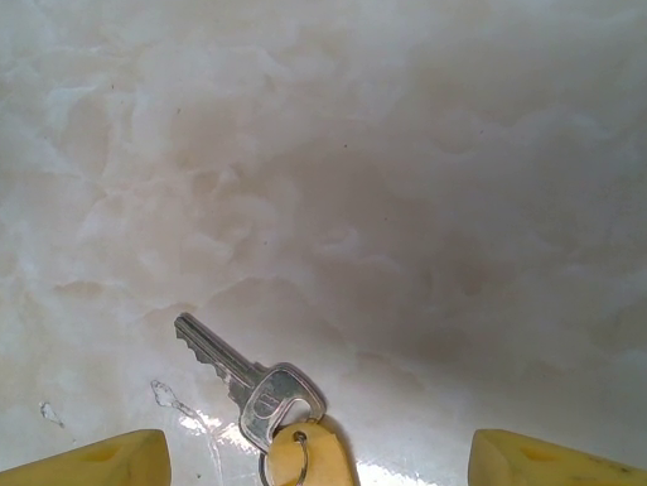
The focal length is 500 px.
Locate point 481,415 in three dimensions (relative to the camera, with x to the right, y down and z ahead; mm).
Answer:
(38, 42, 119)

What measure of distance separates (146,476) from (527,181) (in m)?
0.100

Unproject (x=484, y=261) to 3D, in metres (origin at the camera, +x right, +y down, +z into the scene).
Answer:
(0.039, 0.005, 0.119)

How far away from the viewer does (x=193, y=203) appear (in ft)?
0.487

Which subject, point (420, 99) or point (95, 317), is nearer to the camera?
point (420, 99)

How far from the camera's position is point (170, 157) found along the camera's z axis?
0.151m

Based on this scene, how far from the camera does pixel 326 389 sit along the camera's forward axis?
0.133 metres

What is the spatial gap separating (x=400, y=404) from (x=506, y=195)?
5.8cm

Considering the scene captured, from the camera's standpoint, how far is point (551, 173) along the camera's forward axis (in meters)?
0.114

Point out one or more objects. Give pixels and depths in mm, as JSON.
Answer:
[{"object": "yellow-tagged key", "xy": [273, 390], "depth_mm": 138}]

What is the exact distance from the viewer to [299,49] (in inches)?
5.37

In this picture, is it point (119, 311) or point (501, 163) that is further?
point (119, 311)

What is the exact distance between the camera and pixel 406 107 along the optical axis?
0.414 feet

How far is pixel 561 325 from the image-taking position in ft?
0.371

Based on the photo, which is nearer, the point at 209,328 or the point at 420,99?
the point at 420,99

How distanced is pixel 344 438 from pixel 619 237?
0.273ft

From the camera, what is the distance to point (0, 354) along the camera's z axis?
17.9 cm

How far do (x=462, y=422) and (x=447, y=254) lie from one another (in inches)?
1.64
